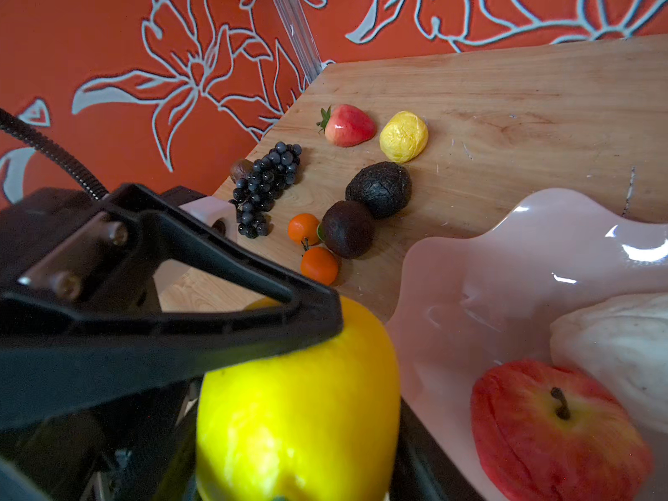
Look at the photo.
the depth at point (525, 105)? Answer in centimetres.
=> 36.5
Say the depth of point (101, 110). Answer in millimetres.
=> 411
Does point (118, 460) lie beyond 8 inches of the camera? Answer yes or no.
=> no
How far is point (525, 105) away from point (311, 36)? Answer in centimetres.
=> 46.9
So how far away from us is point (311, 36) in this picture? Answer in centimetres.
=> 61.3
